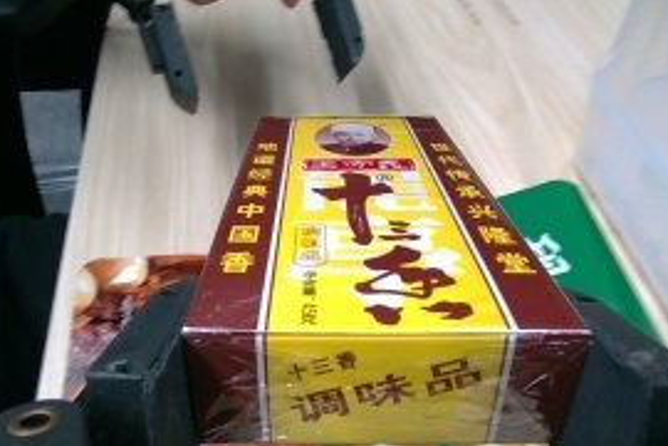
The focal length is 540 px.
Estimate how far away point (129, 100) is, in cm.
33.5
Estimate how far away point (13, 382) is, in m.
0.27
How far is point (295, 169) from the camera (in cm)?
15.7
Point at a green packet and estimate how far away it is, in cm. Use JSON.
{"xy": [548, 209], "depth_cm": 24.2}
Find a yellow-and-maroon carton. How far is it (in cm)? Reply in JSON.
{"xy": [384, 328], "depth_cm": 7.8}
